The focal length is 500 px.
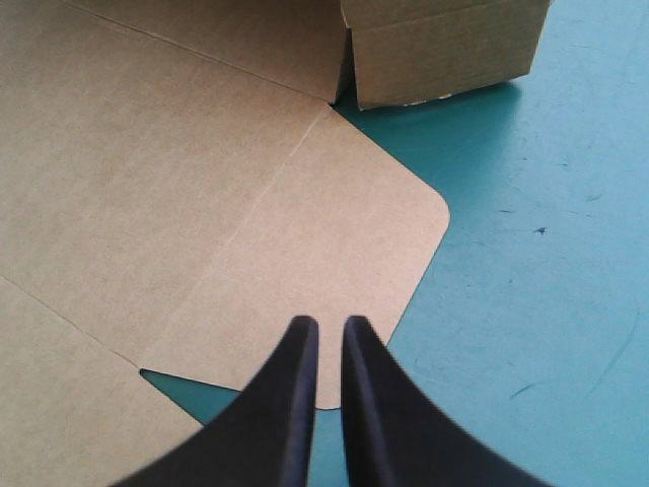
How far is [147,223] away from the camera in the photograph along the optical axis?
0.276 metres

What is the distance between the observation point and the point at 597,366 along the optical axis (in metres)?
0.221

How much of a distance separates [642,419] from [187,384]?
19.8 centimetres

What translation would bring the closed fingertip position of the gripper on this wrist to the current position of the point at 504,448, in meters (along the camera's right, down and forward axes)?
(0.074, 0.063, 0.087)

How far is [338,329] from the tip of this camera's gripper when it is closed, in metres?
0.118

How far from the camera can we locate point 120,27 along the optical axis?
0.349m

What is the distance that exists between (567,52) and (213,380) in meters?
0.270

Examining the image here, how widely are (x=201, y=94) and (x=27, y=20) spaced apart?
15.9 centimetres

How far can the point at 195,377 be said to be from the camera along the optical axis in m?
0.236

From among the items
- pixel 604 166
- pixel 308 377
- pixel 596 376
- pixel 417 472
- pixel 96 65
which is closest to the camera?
pixel 417 472

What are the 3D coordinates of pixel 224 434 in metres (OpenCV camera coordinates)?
(-0.014, 0.030, 0.071)

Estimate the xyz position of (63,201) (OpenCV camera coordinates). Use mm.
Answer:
(-149, -11, 289)

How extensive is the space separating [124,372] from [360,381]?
0.618 feet

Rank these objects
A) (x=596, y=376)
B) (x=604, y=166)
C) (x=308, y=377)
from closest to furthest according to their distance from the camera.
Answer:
1. (x=308, y=377)
2. (x=596, y=376)
3. (x=604, y=166)

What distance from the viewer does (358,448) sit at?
0.081 m

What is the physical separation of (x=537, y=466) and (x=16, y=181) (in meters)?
0.310

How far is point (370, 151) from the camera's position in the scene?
0.924ft

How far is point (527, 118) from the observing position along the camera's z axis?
0.282 m

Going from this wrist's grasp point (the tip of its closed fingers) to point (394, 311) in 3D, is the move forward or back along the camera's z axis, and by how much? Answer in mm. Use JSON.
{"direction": "forward", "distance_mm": 117}

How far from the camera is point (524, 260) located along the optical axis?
0.245 meters

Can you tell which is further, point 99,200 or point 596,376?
point 99,200

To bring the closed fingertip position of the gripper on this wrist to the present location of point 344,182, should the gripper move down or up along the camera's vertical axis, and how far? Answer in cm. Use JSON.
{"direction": "up", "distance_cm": 5.3}

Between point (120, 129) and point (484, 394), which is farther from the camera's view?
point (120, 129)

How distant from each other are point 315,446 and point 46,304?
0.156 m

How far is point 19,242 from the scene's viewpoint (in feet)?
0.917

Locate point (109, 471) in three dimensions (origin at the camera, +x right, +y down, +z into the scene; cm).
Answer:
(-9.4, 11.0, 22.2)

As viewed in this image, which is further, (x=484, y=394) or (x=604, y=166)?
(x=604, y=166)
